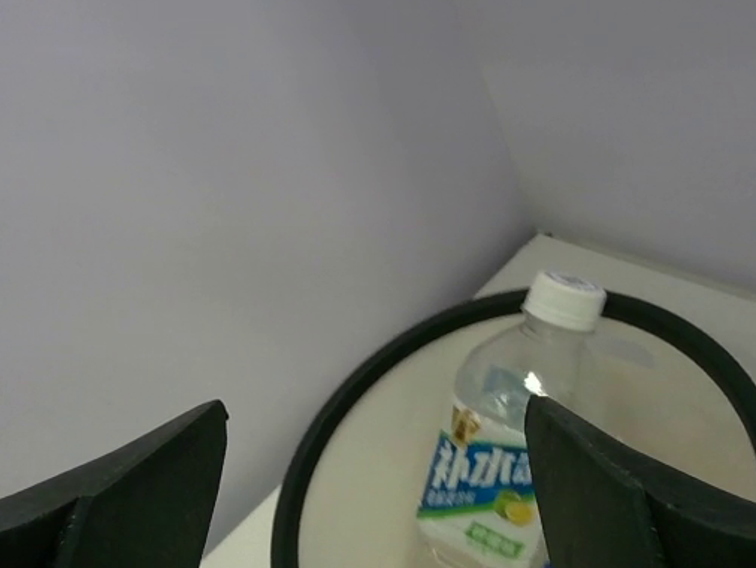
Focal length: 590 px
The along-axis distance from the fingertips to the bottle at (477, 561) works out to 10 millimetres.
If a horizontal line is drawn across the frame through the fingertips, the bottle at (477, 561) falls below it.
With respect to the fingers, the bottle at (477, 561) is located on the right.
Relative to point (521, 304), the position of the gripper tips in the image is lower.
